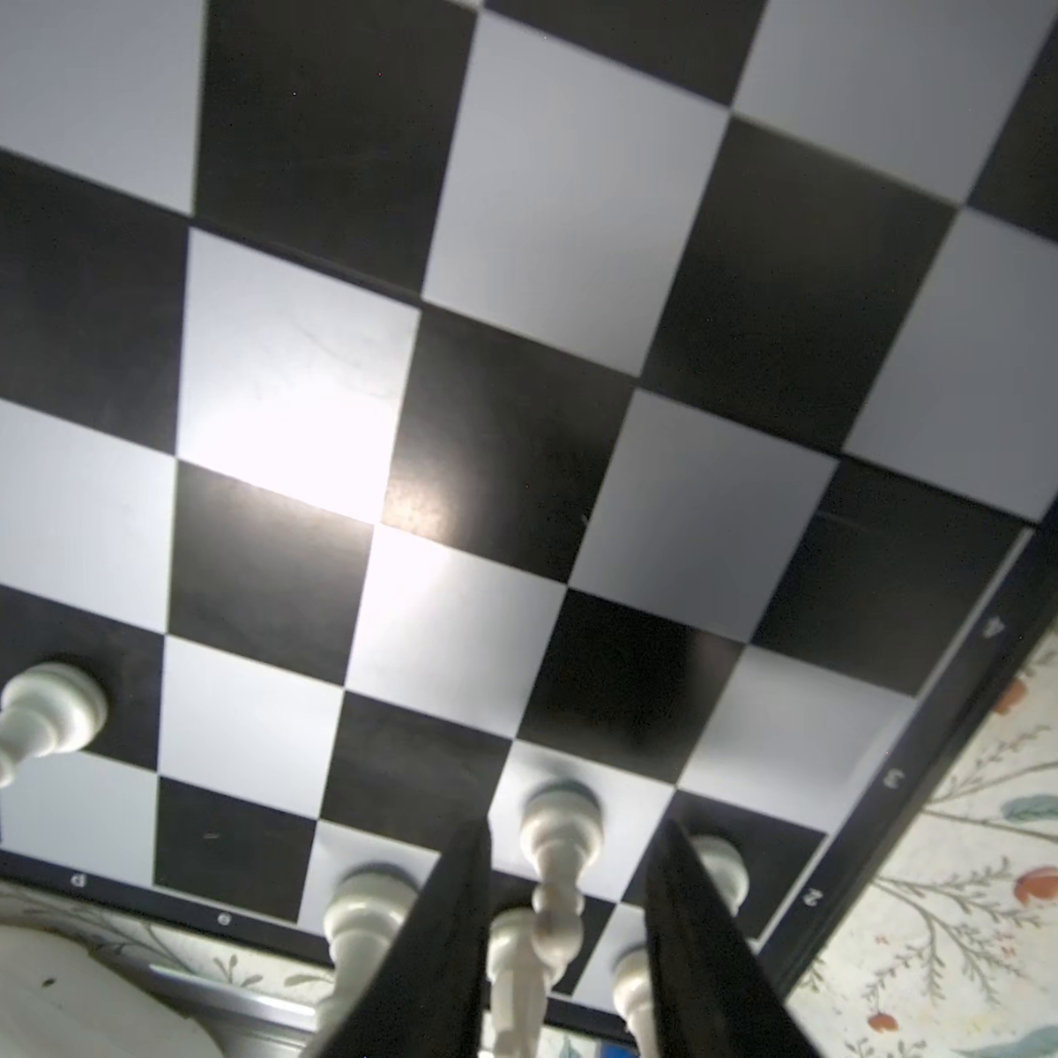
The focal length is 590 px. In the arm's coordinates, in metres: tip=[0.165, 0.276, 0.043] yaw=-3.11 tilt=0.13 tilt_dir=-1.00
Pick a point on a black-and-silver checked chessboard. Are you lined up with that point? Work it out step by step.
Black-and-silver checked chessboard: at (504, 391)
Going straight down, the gripper lands at: (571, 771)
Gap right in the picture ≈ -0.009 m
Gap up in the picture ≈ 0.065 m
Picture right, in the arm's axes = (cos(yaw), sin(yaw)) = (cos(-3.11), sin(-3.11)) = (-1.000, -0.032)
Picture up, in the arm's axes = (-sin(yaw), cos(yaw)) = (0.032, -1.000)
Move = gap right × picture right + gap up × picture up = -0.009 × (-1.000, -0.032) + 0.065 × (0.032, -1.000) = (0.011, -0.065) m
New position = tip + move = (0.165, 0.276) + (0.011, -0.065) = (0.176, 0.211) m
Distance to move = √(0.011² + (-0.065)²) = 0.066 m
Lined up (within 0.02 m)? 0.066 ≥ 0.02, so no
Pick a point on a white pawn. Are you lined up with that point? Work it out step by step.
White pawn: at (51, 714)
Going straight down, the gripper lands at: (571, 771)
Gap right in the picture ≈ -0.089 m
Gap up in the picture ≈ 0.014 m
Picture right, in the arm's axes = (cos(yaw), sin(yaw)) = (cos(-3.11), sin(-3.11)) = (-1.000, -0.032)
Picture up, in the arm's axes = (-sin(yaw), cos(yaw)) = (0.032, -1.000)
Move = gap right × picture right + gap up × picture up = -0.089 × (-1.000, -0.032) + 0.014 × (0.032, -1.000) = (0.089, -0.011) m
New position = tip + move = (0.165, 0.276) + (0.089, -0.011) = (0.254, 0.265) m
Distance to move = √(0.089² + (-0.011)²) = 0.090 m
Lined up (within 0.02 m)? 0.090 ≥ 0.02, so no
